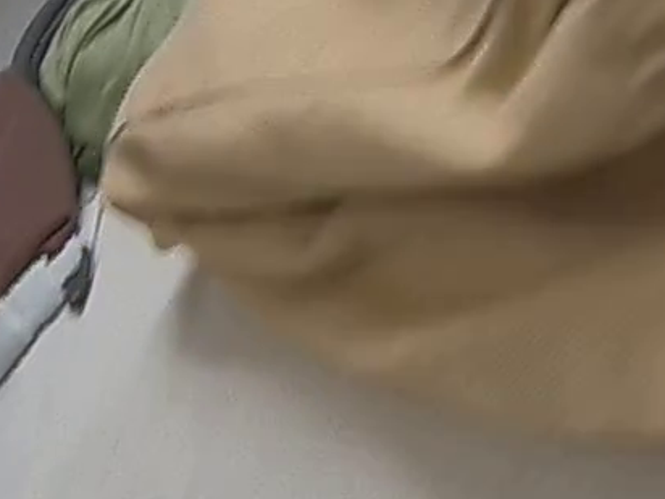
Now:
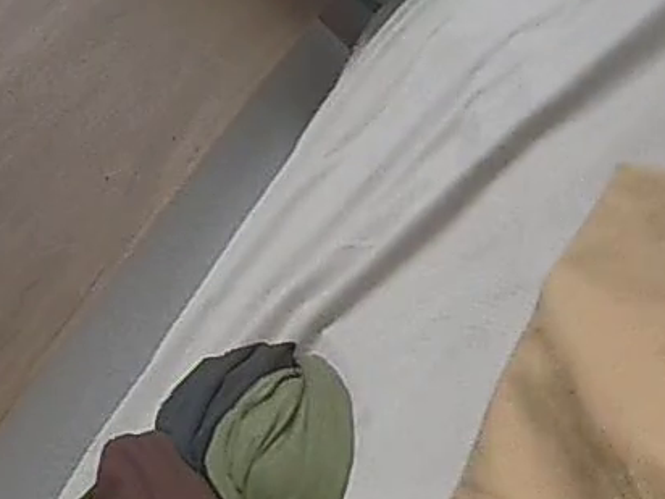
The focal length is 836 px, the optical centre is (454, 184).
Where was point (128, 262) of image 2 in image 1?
out of view
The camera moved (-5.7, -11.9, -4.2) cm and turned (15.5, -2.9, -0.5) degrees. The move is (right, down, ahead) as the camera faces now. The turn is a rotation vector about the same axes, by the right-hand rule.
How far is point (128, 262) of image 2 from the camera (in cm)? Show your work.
Same point in image 1: out of view, so can't triangulate
Estimated depth ~ 102.4 cm
